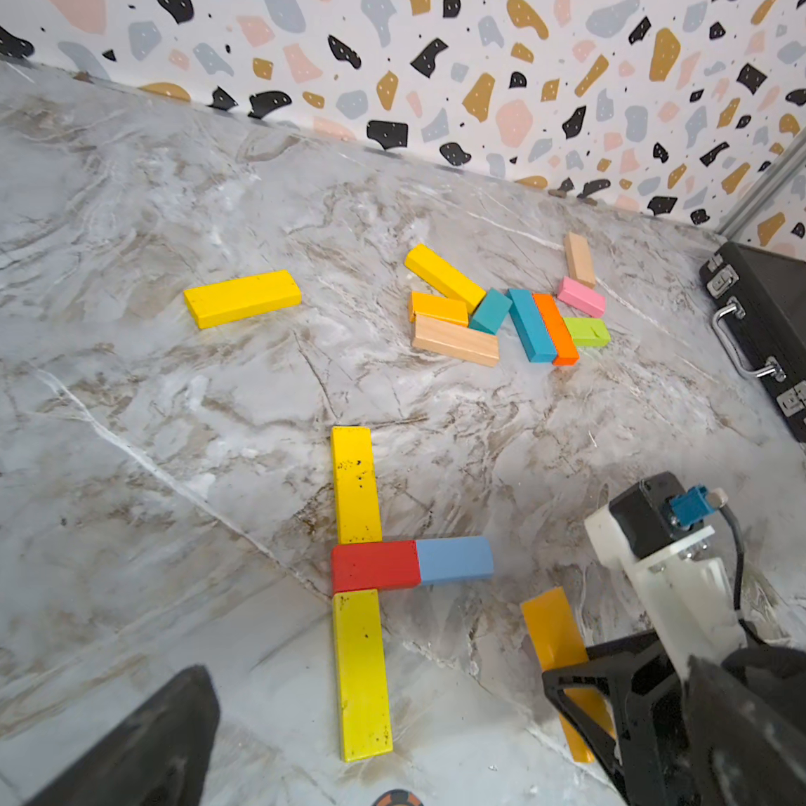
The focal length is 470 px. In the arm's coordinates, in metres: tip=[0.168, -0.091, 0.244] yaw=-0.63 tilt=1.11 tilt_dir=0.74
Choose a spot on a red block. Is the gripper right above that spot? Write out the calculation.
Red block: pixel (365, 564)
Where the gripper would land: (299, 738)
Gap right in the image ~ 0.026 m
Gap up in the image ~ 0.095 m
Image right, in the arm's axes = (cos(yaw), sin(yaw)) = (cos(-0.63), sin(-0.63)) = (0.808, -0.589)
Image up, in the arm's axes = (-sin(yaw), cos(yaw)) = (0.589, 0.808)
Move = gap right * image right + gap up * image up = 0.026 * (0.808, -0.589) + 0.095 * (0.589, 0.808) = (0.077, 0.061) m
New position = tip + move = (0.168, -0.091) + (0.077, 0.061) = (0.245, -0.030) m
Distance to move = sqrt(0.077**2 + 0.061**2) = 0.098 m
Lined up (within 0.02 m)? 0.098 >= 0.02, so no
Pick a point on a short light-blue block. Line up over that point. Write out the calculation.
Short light-blue block: pixel (458, 558)
Where the gripper would land: (299, 738)
Gap right in the image ~ 0.095 m
Gap up in the image ~ 0.106 m
Image right, in the arm's axes = (cos(yaw), sin(yaw)) = (cos(-0.63), sin(-0.63)) = (0.808, -0.589)
Image up, in the arm's axes = (-sin(yaw), cos(yaw)) = (0.589, 0.808)
Move = gap right * image right + gap up * image up = 0.095 * (0.808, -0.589) + 0.106 * (0.589, 0.808) = (0.139, 0.030) m
New position = tip + move = (0.168, -0.091) + (0.139, 0.030) = (0.307, -0.061) m
Distance to move = sqrt(0.139**2 + 0.030**2) = 0.142 m
Lined up already (within 0.02 m)? 0.142 >= 0.02, so no
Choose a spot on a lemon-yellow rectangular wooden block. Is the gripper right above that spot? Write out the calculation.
Lemon-yellow rectangular wooden block: pixel (229, 301)
Where the gripper would land: (299, 738)
Gap right in the image ~ -0.109 m
Gap up in the image ~ 0.287 m
Image right, in the arm's axes = (cos(yaw), sin(yaw)) = (cos(-0.63), sin(-0.63)) = (0.808, -0.589)
Image up, in the arm's axes = (-sin(yaw), cos(yaw)) = (0.589, 0.808)
Move = gap right * image right + gap up * image up = -0.109 * (0.808, -0.589) + 0.287 * (0.589, 0.808) = (0.081, 0.296) m
New position = tip + move = (0.168, -0.091) + (0.081, 0.296) = (0.249, 0.205) m
Distance to move = sqrt(0.081**2 + 0.296**2) = 0.307 m
Lined up (within 0.02 m)? 0.307 >= 0.02, so no
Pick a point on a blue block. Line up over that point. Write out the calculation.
Blue block: pixel (486, 319)
Where the gripper would land: (299, 738)
Gap right in the image ~ 0.129 m
Gap up in the image ~ 0.350 m
Image right, in the arm's axes = (cos(yaw), sin(yaw)) = (cos(-0.63), sin(-0.63)) = (0.808, -0.589)
Image up, in the arm's axes = (-sin(yaw), cos(yaw)) = (0.589, 0.808)
Move = gap right * image right + gap up * image up = 0.129 * (0.808, -0.589) + 0.350 * (0.589, 0.808) = (0.310, 0.207) m
New position = tip + move = (0.168, -0.091) + (0.310, 0.207) = (0.478, 0.116) m
Distance to move = sqrt(0.310**2 + 0.207**2) = 0.373 m
Lined up already (within 0.02 m)? 0.373 >= 0.02, so no
